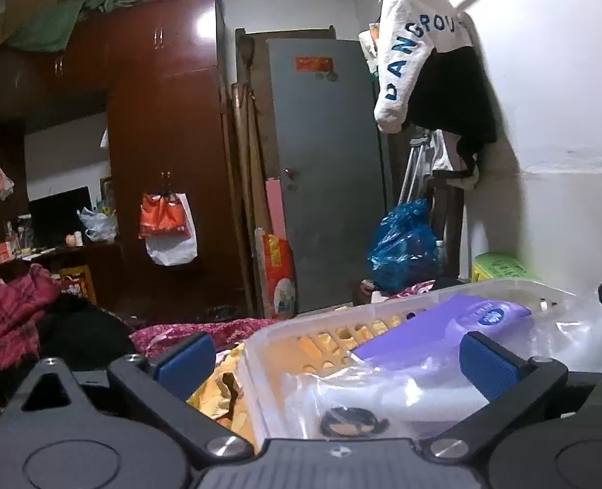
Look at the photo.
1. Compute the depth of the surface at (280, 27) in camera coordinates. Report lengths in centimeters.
260.0
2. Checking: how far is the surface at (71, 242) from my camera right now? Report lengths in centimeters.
229.0
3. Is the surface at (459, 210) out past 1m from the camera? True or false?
True
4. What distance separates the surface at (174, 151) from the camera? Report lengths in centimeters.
218.8
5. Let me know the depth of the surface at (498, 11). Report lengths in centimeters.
101.4
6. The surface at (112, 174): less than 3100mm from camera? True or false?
True
